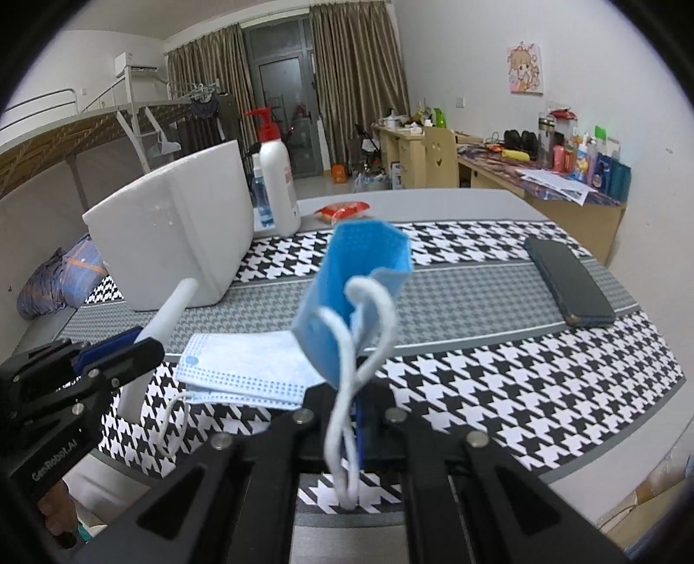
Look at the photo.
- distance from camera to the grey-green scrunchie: no grey-green scrunchie in view
